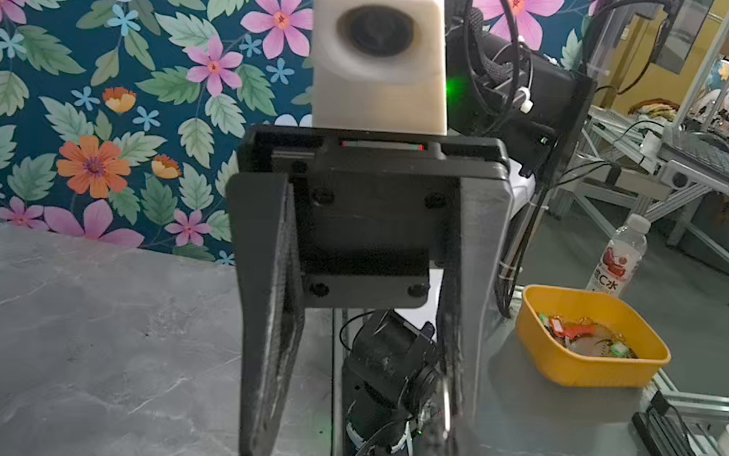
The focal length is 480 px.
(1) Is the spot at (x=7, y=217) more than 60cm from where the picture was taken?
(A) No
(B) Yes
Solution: (B)
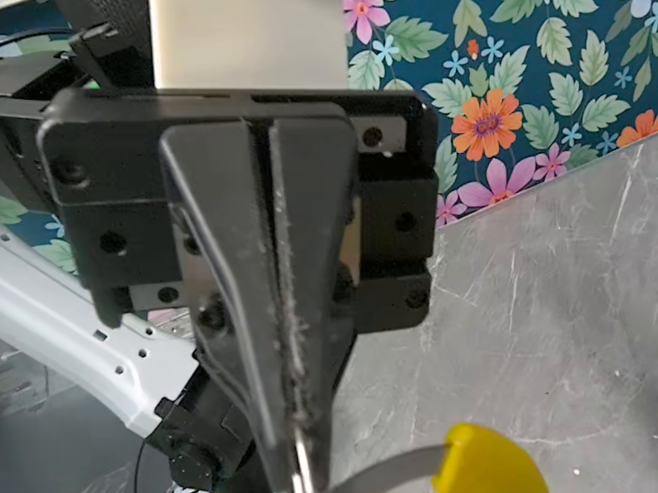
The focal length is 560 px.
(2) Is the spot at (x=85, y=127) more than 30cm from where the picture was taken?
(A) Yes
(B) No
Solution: (B)
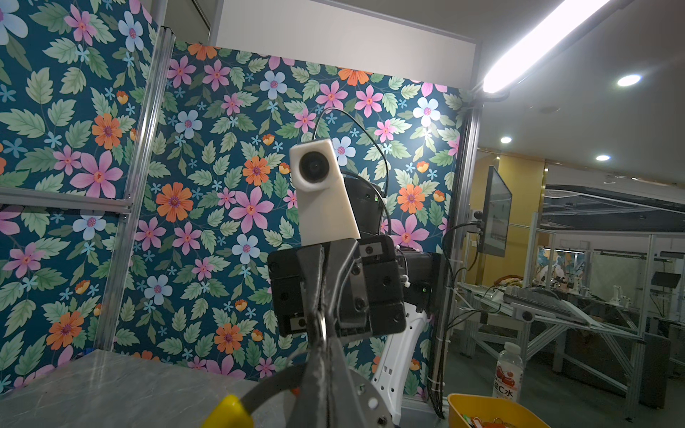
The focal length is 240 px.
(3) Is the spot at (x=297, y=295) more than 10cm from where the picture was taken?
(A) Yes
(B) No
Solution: (A)
